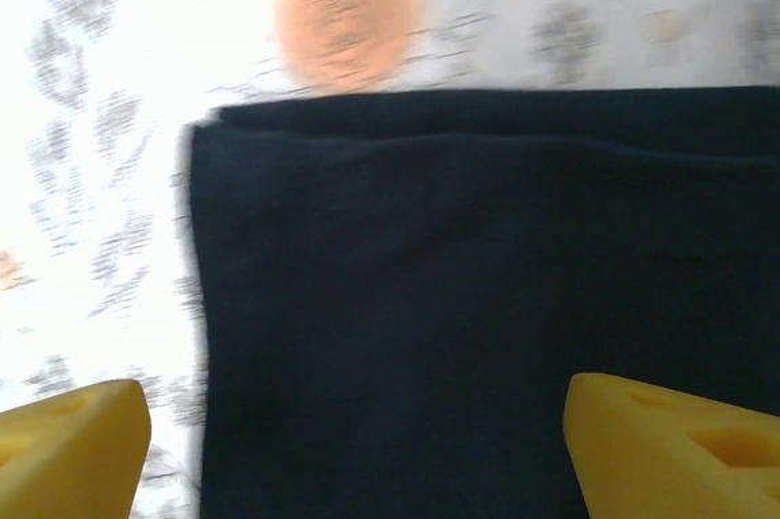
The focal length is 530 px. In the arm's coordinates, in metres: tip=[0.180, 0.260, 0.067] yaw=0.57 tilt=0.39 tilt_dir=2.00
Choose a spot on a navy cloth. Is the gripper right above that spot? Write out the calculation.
Navy cloth: at (423, 256)
Going straight down, the gripper lands at: (343, 319)
Offset right in the picture ≈ 0.022 m
Offset up in the picture ≈ 0.018 m
Picture right, in the arm's axes = (cos(yaw), sin(yaw)) = (cos(0.57), sin(0.57)) = (0.842, 0.540)
Picture up, in the arm's axes = (-sin(yaw), cos(yaw)) = (-0.540, 0.842)
Move = offset right × picture right + offset up × picture up = 0.022 × (0.842, 0.540) + 0.018 × (-0.540, 0.842) = (0.009, 0.027) m
Goal = tip + move = (0.180, 0.260) + (0.009, 0.027) = (0.189, 0.287) m
Length of the move = √(0.009² + 0.027²) = 0.028 m
Lined up (within 0.02 m)? 0.028 ≥ 0.02, so no
